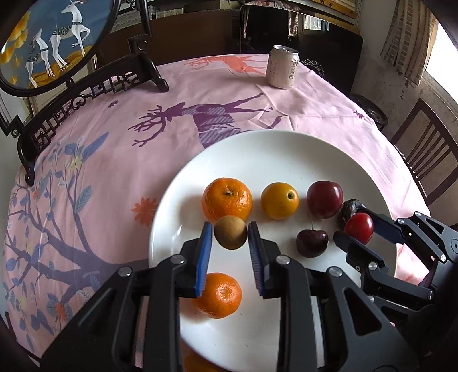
As for the mandarin at pixel column 227, row 200 and the black stand at pixel column 139, row 44, the farther away is the black stand.
The yellow-orange fruit at pixel column 279, row 200 appears at a camera distance of 146mm.
Edge to edge, the yellow-orange fruit at pixel column 279, row 200 spans 35mm.
Measured from the camera, the farther of the small brown round fruit at pixel column 230, row 233 and the red plum at pixel column 325, row 198 is the red plum.
Measured in 3D, the distance from the drink can at pixel column 282, row 66 to the mandarin at pixel column 227, row 200 is 304mm.
